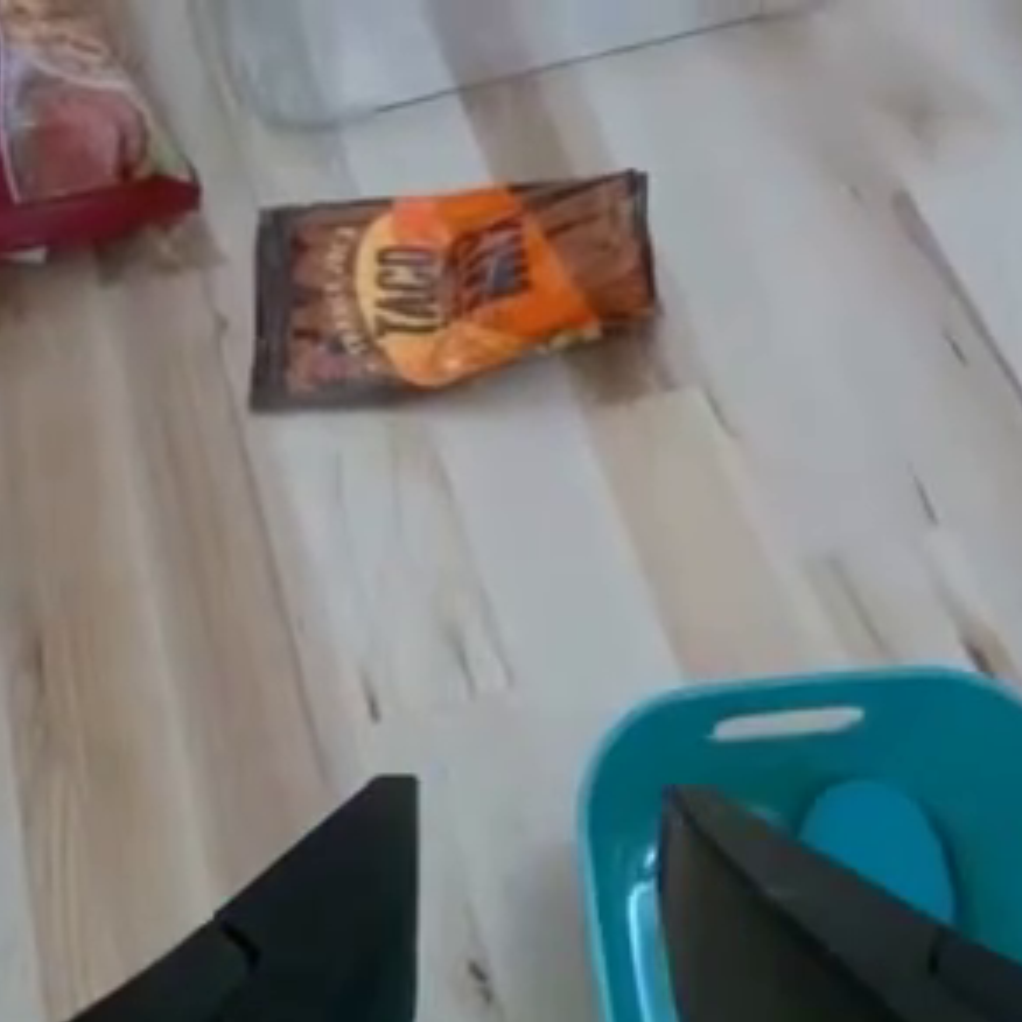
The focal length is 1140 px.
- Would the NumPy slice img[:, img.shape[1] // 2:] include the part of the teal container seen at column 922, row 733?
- Yes
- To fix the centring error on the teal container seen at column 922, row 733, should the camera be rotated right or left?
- Right
